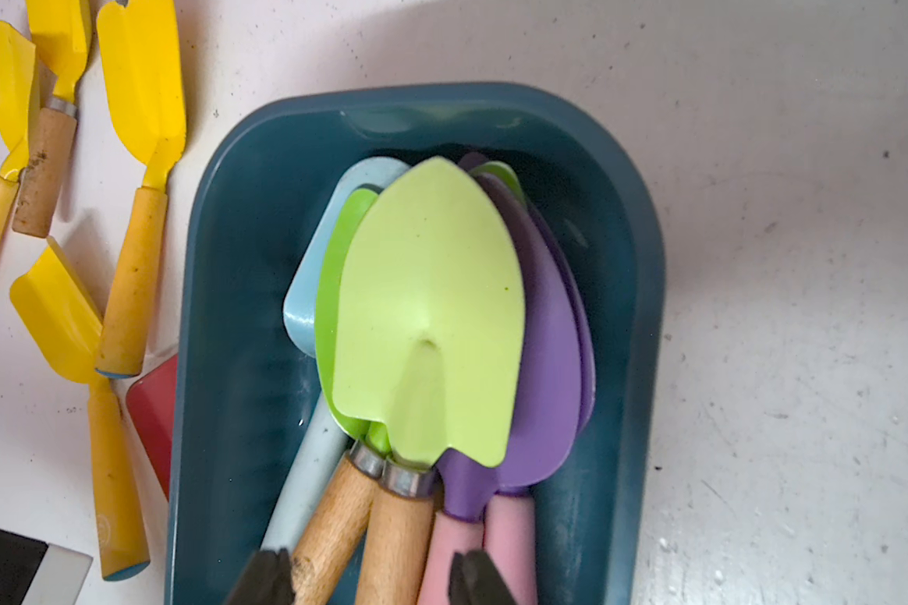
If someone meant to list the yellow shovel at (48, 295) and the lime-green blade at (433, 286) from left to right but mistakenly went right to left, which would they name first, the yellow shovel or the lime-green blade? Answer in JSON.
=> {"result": "the lime-green blade"}
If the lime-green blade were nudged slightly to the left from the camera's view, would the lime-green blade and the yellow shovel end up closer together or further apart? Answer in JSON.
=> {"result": "closer together"}
